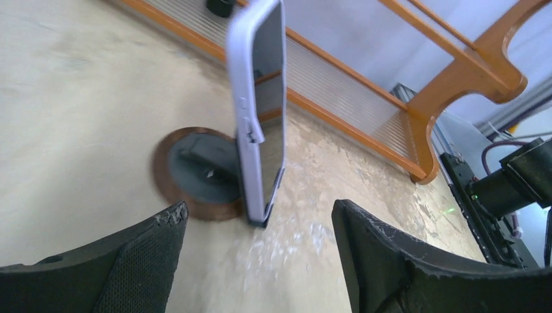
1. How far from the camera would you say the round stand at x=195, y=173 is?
The camera is 22.3 cm from the round stand at x=195, y=173.
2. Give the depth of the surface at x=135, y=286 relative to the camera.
The depth is 9.3 cm.
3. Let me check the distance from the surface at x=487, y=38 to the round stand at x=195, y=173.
approx 45.6 cm
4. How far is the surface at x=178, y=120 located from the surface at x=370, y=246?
Around 21.4 cm.
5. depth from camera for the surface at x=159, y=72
The surface at x=159, y=72 sits about 28.7 cm away.
